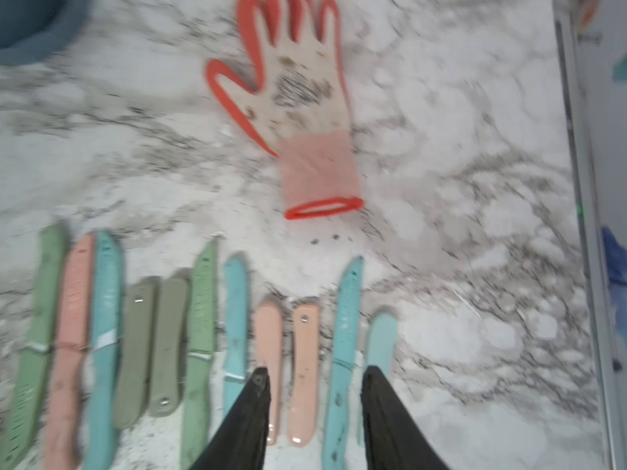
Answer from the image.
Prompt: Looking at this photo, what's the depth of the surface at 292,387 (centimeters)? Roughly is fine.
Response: 21 centimeters

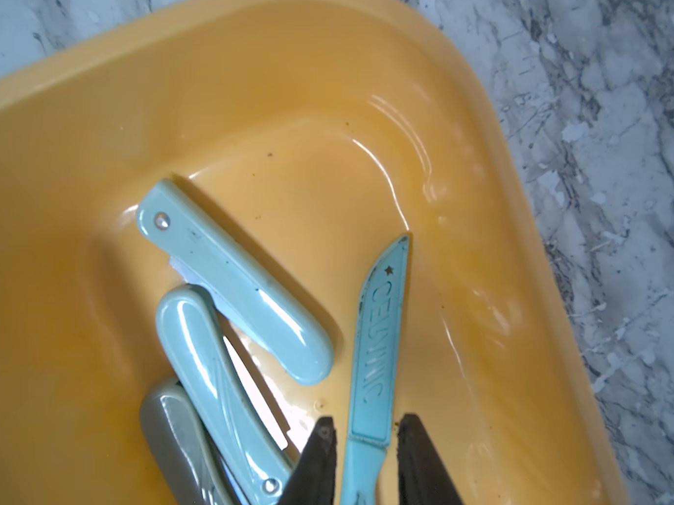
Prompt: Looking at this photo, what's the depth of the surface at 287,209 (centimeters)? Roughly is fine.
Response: 14 centimeters

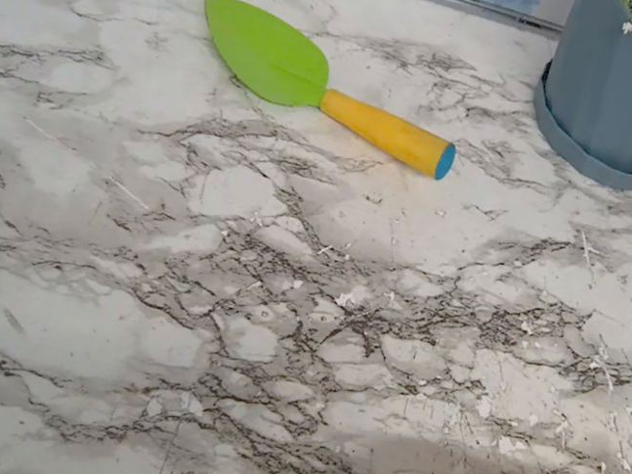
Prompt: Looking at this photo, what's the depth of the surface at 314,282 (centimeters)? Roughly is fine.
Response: 39 centimeters

